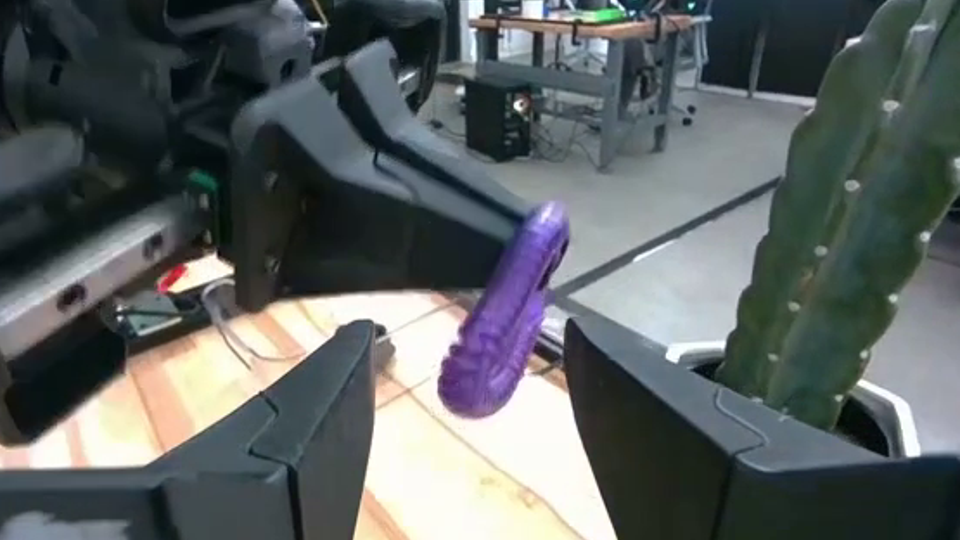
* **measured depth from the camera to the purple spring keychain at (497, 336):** 121 mm
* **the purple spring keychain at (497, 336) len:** 52 mm
